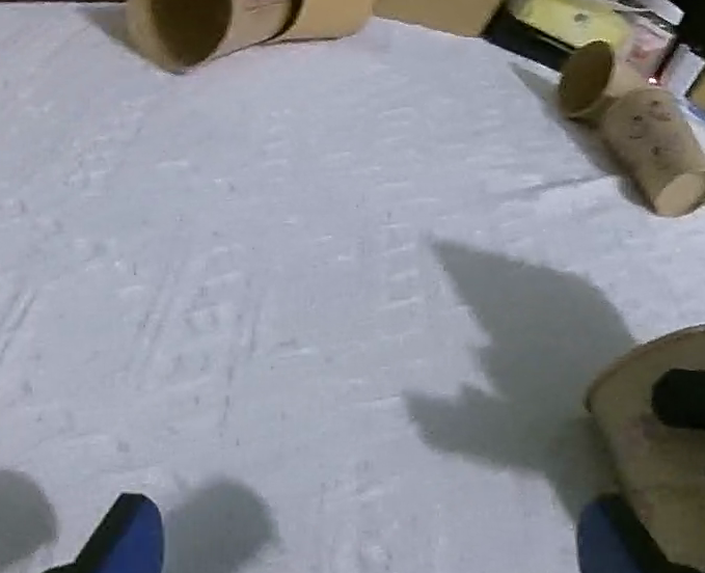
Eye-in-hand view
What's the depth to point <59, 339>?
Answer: Around 193mm.
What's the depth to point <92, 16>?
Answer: Around 358mm.
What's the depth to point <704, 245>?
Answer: Around 453mm.
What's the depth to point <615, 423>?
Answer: Around 221mm.
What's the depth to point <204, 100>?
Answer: Around 329mm.
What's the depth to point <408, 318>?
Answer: Around 264mm.
